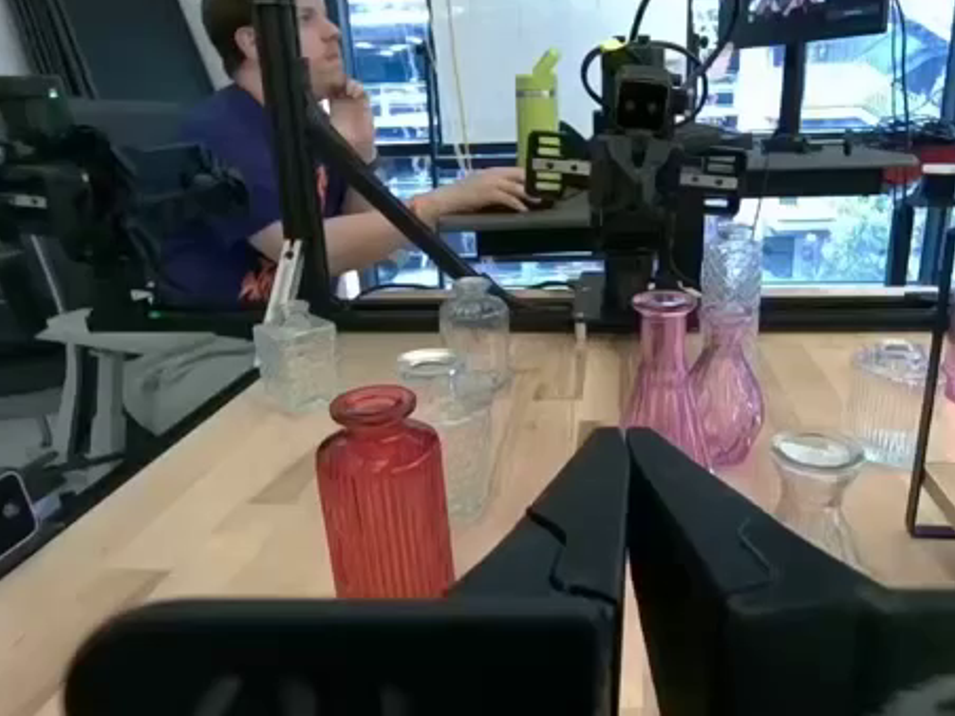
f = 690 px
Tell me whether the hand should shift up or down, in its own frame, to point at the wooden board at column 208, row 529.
down
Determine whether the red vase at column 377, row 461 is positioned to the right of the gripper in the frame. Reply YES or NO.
NO
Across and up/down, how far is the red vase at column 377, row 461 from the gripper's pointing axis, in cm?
8.6 left; 8.7 down
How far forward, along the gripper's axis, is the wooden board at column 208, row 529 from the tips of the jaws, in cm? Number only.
26.2
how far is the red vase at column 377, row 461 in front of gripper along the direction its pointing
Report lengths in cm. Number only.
14.3
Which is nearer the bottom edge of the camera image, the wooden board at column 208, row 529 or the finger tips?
the wooden board at column 208, row 529
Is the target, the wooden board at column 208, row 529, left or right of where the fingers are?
left
